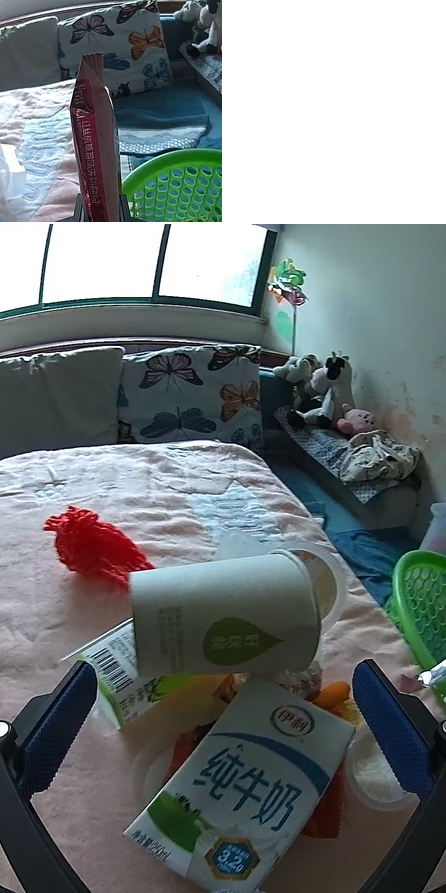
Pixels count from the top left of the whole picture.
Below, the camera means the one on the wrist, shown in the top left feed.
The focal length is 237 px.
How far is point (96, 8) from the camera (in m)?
1.451
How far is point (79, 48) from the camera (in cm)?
113.4
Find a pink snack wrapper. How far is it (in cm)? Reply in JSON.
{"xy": [97, 163], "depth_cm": 8.8}
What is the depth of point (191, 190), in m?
0.348
